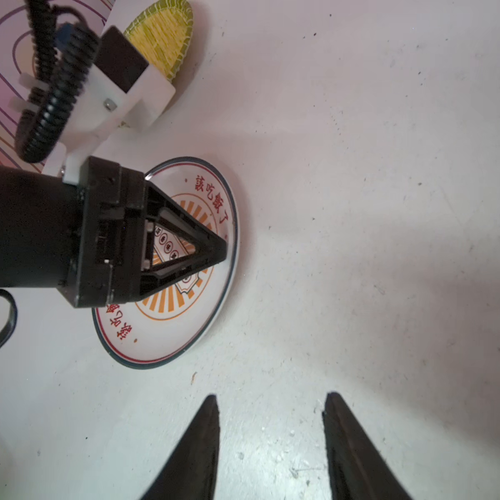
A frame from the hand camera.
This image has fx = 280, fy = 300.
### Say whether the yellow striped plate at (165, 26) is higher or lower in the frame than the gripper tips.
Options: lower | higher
higher

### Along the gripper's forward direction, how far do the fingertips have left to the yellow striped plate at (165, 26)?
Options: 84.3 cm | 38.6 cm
38.6 cm

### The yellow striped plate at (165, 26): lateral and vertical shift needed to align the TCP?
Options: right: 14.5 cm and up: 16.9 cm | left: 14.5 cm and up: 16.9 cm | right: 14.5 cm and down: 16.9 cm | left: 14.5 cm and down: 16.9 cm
left: 14.5 cm and up: 16.9 cm

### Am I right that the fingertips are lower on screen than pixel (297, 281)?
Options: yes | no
yes

